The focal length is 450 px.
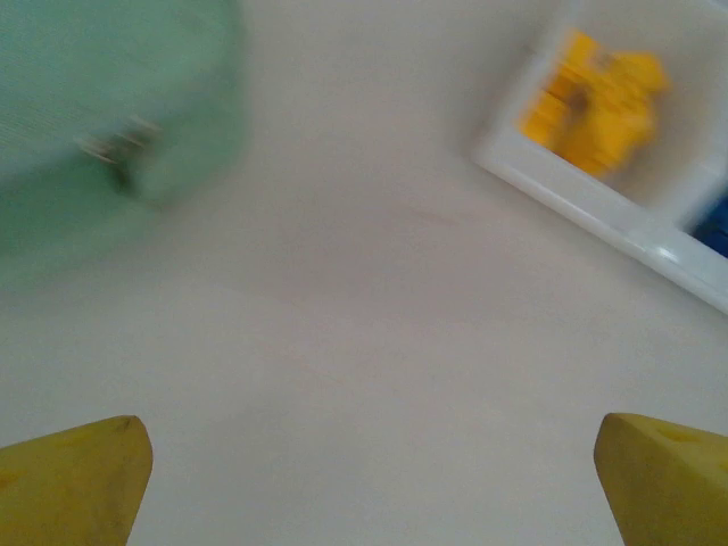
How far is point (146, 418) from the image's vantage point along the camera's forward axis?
230 millimetres

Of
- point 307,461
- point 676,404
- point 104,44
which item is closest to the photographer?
point 104,44

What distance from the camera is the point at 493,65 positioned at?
1.143 feet

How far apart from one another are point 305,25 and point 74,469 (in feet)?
1.076

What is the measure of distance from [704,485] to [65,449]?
102mm

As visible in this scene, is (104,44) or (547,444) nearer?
(104,44)

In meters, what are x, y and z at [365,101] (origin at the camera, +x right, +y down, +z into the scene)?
(0.001, -0.120, 0.314)

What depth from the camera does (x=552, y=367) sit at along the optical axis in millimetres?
285

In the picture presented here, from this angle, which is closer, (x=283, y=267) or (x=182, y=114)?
(x=182, y=114)

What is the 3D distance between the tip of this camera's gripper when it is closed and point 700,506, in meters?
0.056

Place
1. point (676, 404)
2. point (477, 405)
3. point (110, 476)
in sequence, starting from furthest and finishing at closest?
point (676, 404)
point (477, 405)
point (110, 476)

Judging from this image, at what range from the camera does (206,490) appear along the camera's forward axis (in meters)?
0.226

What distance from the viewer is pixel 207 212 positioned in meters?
0.268

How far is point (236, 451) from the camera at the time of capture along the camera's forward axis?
23.4 centimetres

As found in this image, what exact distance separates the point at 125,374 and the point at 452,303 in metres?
0.191

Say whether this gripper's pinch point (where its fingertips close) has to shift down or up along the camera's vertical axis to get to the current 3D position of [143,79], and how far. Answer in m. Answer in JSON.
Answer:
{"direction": "up", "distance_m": 0.117}

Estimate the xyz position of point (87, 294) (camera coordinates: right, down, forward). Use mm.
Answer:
(-151, 12, 241)

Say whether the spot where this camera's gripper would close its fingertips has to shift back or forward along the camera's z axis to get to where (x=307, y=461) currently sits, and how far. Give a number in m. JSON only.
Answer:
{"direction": "forward", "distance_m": 0.146}

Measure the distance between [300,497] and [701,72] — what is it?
14.76 inches

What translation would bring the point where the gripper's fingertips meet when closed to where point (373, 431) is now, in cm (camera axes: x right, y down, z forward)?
(0.4, 5.5, 15.8)

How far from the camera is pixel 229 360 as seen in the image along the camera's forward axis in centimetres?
24.7

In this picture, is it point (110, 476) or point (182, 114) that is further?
point (182, 114)

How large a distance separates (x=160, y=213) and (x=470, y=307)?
19.6 centimetres

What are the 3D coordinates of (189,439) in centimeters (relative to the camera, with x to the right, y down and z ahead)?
(-9.1, 8.7, 23.1)

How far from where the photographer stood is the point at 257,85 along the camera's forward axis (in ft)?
0.985

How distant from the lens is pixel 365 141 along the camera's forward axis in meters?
0.305

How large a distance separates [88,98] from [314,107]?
5.96 inches
